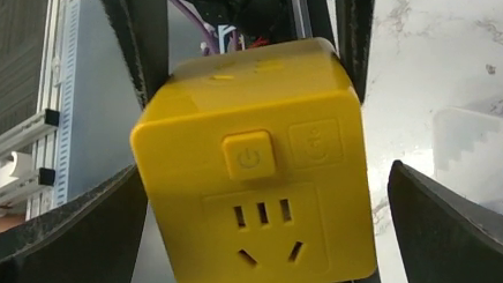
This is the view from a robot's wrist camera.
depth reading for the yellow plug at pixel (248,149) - 112 millimeters
